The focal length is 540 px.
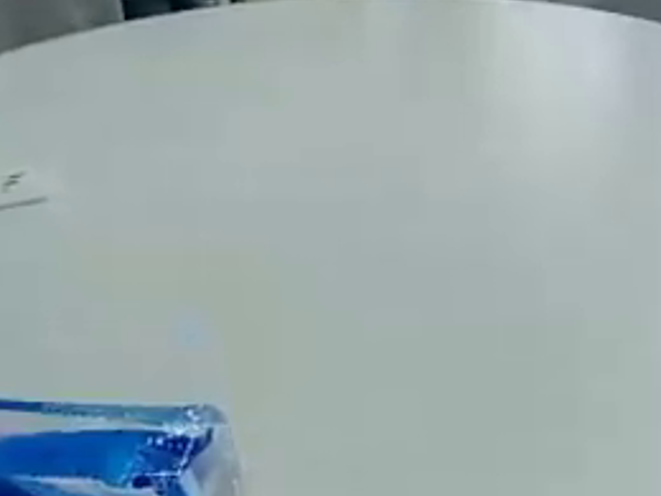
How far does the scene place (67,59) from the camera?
63.9 centimetres

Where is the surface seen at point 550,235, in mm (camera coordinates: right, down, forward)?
(117, -10, 267)

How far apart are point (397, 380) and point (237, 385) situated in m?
0.06

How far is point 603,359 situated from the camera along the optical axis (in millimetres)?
199

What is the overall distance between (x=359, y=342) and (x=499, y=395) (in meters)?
0.06

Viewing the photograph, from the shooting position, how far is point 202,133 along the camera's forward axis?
0.37 meters

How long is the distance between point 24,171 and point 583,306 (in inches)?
14.55

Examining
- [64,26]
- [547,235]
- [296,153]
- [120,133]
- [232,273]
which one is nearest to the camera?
[232,273]

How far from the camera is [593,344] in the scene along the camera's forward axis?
0.21 metres

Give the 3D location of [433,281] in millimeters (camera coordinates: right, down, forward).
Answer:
(46, 13, 237)

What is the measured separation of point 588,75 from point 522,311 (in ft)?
1.31

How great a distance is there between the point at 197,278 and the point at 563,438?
0.17 m

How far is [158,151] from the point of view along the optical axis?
353mm

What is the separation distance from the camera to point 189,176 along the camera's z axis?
1.048 ft

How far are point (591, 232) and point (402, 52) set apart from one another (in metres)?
0.33

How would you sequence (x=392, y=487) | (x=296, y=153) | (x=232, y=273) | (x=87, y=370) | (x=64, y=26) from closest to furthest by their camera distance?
(x=392, y=487) → (x=87, y=370) → (x=232, y=273) → (x=296, y=153) → (x=64, y=26)

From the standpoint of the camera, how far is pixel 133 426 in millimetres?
162

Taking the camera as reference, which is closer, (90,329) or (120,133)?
(90,329)

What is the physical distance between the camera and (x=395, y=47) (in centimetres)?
54.3

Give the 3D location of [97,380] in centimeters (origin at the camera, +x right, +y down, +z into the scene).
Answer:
(-8.9, 5.1, 18.9)

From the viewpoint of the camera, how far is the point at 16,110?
18.82 inches

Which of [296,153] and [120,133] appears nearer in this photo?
[296,153]

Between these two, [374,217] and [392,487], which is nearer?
[392,487]
